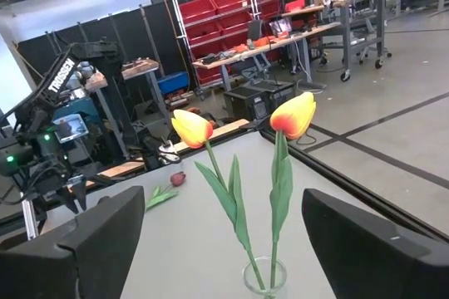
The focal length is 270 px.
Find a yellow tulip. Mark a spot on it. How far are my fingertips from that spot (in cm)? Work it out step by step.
Where the fingertips would meet: pixel (227, 196), depth ≈ 10.9 cm
Yellow tulip: pixel (193, 127), depth ≈ 28.4 cm
Ahead = object depth − fingertip depth = 28.4 − 10.9 = 17.5 cm
Right of the fingertips ≈ -1.9 cm
Down from the fingertips ≈ -4.3 cm
Distance = √(ahead² + right² + down²) = √(17.5² + (-1.9)² + (-4.3)²) = 18.1 cm
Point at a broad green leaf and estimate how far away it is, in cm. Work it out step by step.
Position in the image: (219, 188)
Opposite edges: (204, 165), (235, 217)
Size in the image = √((235 − 204)² + (217 − 165)²) = 61 px
True size ≈ 6.6 cm
Distance = focal length × true size / size in the image = 270 × 6.6 / 61 = 29.2 cm
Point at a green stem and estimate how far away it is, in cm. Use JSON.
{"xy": [208, 144], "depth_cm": 29.2}
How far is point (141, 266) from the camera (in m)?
0.53
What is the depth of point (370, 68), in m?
3.59
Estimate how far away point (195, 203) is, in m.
0.66
